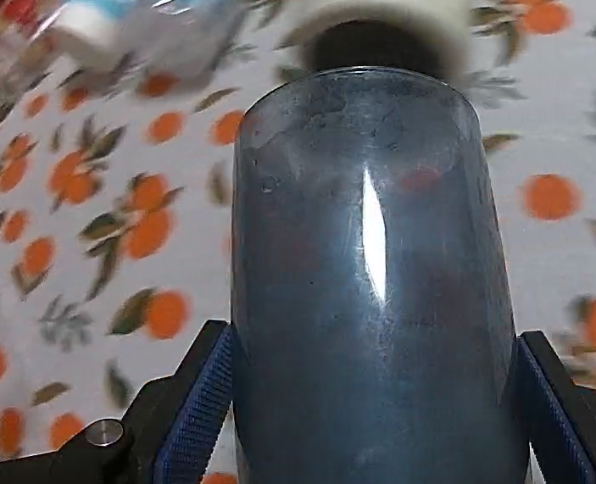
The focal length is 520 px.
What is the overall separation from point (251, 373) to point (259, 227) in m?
0.030

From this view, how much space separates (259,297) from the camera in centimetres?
10.3

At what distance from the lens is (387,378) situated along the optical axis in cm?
8.6

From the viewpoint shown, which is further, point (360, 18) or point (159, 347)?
point (159, 347)

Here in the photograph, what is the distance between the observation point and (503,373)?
0.093m

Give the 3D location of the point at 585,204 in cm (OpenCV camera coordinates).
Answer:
(10.4, -1.2, 16.9)

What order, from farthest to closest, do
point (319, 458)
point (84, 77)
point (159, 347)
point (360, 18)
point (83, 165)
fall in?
1. point (84, 77)
2. point (83, 165)
3. point (159, 347)
4. point (360, 18)
5. point (319, 458)

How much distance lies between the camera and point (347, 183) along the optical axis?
0.331 feet

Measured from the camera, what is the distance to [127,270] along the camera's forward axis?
22.5 centimetres

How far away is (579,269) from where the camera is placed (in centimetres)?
16.0

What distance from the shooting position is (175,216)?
0.231 meters

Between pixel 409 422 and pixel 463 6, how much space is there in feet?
0.491

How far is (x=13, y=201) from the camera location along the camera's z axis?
0.923 feet

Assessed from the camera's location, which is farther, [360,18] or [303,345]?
[360,18]

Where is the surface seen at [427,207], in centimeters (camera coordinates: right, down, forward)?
(2.5, -0.7, 9.8)

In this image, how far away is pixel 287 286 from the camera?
99 millimetres

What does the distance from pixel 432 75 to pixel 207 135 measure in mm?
116

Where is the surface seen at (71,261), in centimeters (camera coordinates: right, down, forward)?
(-11.2, 1.1, 24.1)

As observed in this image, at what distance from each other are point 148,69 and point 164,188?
9.9 cm

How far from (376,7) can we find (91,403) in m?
0.189

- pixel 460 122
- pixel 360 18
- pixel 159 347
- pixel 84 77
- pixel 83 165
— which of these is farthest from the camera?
pixel 84 77

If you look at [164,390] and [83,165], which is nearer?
[164,390]

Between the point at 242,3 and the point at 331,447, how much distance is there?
0.844ft
